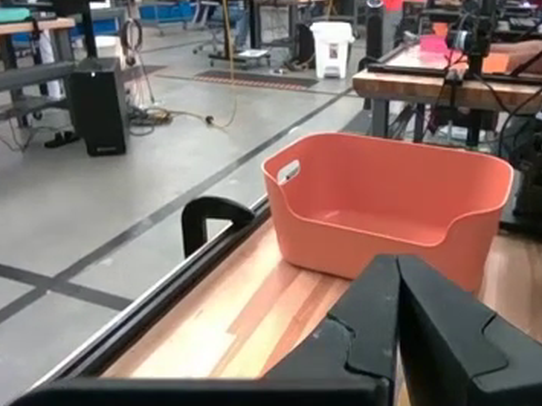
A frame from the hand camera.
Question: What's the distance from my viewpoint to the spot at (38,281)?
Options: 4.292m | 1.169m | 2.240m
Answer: 2.240m

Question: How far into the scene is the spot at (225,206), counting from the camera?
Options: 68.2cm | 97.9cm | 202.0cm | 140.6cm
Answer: 68.2cm

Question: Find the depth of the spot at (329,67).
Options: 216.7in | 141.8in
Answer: 216.7in

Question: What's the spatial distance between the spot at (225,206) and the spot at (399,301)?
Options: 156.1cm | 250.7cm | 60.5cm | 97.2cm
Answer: 60.5cm

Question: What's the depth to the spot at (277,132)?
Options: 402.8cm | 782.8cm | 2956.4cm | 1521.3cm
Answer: 402.8cm

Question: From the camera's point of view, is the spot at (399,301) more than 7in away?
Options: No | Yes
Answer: No

